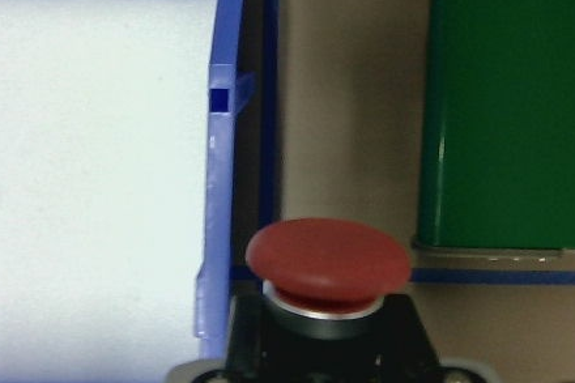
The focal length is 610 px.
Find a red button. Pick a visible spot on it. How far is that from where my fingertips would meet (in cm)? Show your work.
Where the fingertips would meet: at (330, 331), depth ≈ 16.0 cm
Red button: at (327, 264), depth ≈ 14.5 cm
Forward = object depth - fingertip depth = 14.5 - 16.0 = -1.5 cm
Right of the fingertips ≈ -0.2 cm
Down from the fingertips ≈ -2.1 cm
Distance = √(forward² + right² + down²) = √((-1.5)² + (-0.2)² + (-2.1)²) = 2.6 cm
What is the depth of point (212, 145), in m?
0.268
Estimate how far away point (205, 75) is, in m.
0.375
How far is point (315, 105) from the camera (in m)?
0.406
